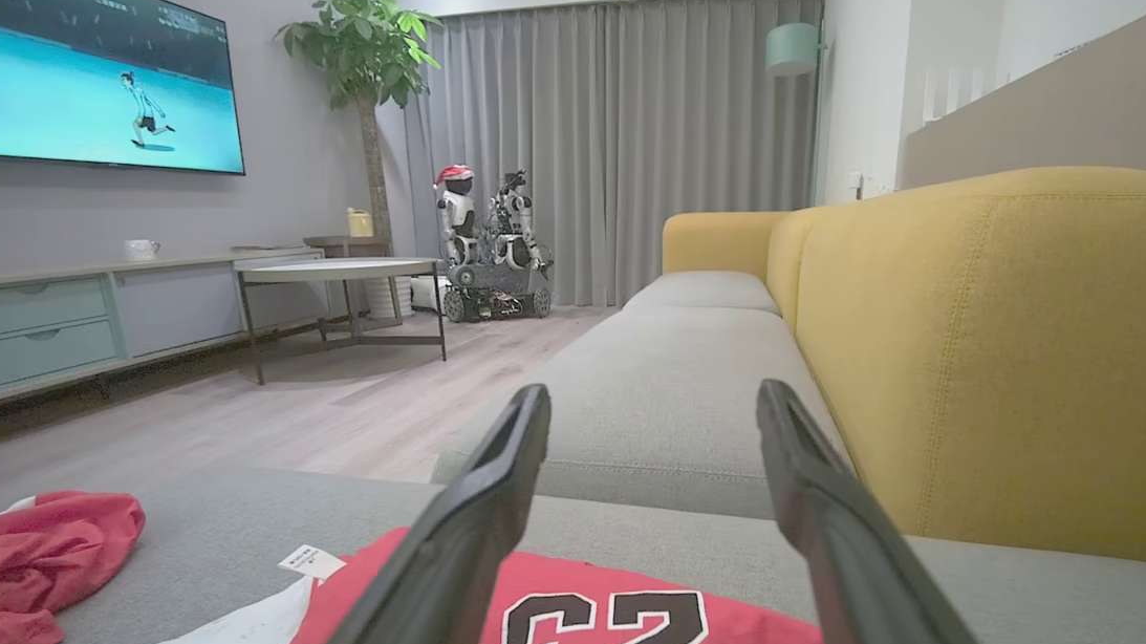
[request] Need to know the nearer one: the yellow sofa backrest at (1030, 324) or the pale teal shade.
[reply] the yellow sofa backrest
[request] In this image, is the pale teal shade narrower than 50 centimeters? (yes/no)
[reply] yes
